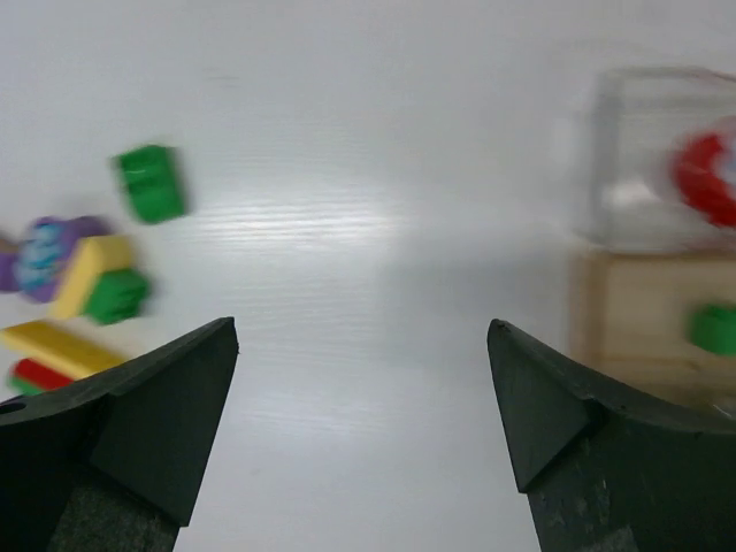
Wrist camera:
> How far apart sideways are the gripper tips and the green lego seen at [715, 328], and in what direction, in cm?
right: 18.8 centimeters
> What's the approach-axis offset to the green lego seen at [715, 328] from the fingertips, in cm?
5.2 centimeters
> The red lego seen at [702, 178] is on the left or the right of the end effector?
right
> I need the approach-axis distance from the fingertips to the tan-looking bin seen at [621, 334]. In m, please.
0.066 meters
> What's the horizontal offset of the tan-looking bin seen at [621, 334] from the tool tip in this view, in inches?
right: 6.0 inches
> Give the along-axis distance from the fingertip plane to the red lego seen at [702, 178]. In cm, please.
11.2 centimeters
